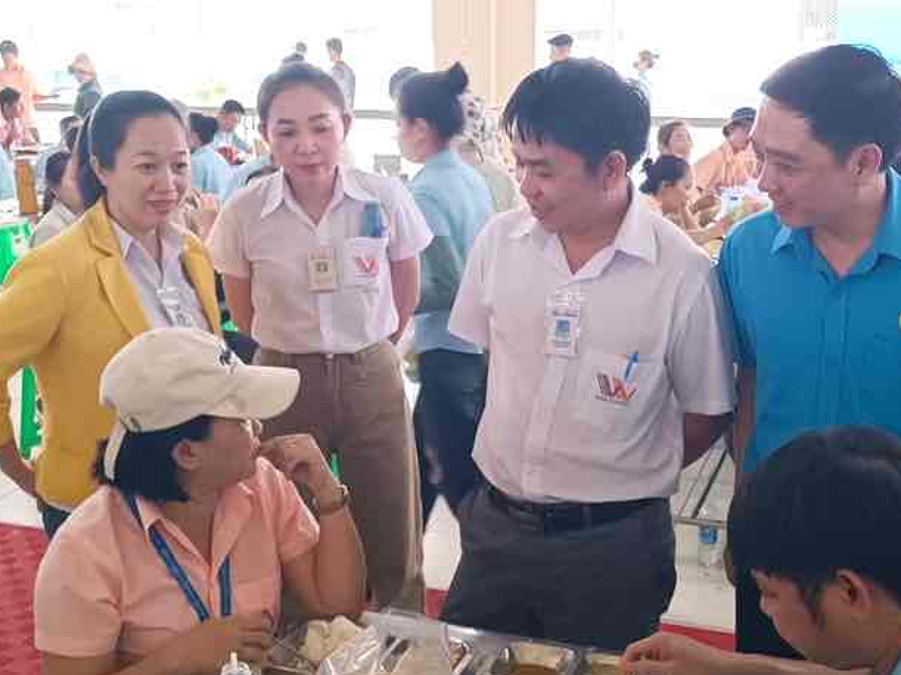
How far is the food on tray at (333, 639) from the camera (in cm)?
166.0
